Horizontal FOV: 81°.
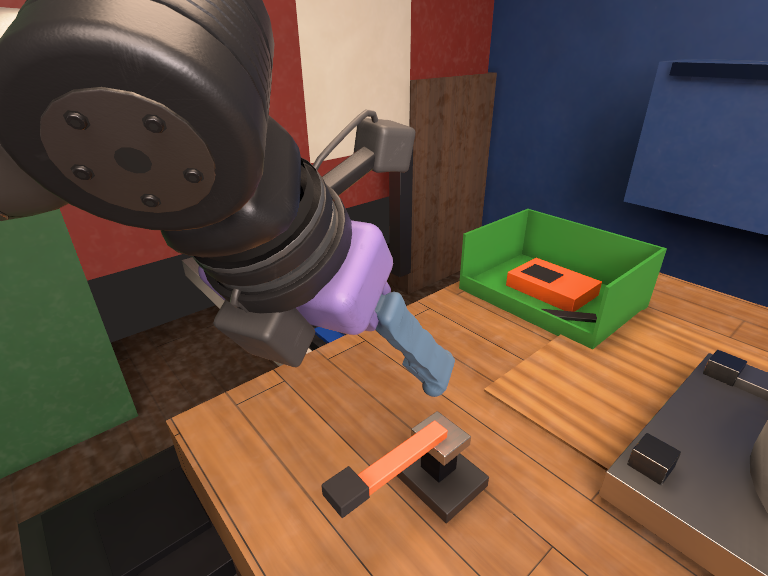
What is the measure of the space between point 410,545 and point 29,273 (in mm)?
1506

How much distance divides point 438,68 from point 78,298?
74.98 inches

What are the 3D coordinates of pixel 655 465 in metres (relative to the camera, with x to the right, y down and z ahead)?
(0.391, 0.256, 0.648)

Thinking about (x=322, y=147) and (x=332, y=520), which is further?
(x=322, y=147)

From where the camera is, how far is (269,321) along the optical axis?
0.630 feet

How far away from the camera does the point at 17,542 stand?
1426 millimetres

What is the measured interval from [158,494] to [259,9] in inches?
58.68

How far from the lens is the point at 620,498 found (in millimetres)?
671

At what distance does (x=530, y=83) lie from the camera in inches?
95.45

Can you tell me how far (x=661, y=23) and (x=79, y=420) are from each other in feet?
9.41

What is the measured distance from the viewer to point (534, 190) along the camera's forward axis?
2618 mm

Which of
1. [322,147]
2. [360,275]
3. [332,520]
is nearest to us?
[360,275]

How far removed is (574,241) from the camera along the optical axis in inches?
50.82

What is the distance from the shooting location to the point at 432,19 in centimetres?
214.0

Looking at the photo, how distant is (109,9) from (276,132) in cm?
8.1

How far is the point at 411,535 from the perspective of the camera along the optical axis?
658 mm

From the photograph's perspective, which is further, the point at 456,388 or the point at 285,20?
the point at 285,20

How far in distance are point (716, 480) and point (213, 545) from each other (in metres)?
1.17

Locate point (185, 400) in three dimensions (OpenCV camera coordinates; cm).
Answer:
(-87.4, 49.5, 197.8)

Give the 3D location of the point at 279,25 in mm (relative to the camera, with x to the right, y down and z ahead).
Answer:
(-393, -988, 1691)

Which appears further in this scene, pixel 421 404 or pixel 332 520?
pixel 421 404

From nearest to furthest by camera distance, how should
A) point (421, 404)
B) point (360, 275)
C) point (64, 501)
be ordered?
point (360, 275), point (421, 404), point (64, 501)

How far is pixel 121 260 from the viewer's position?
1.63 m
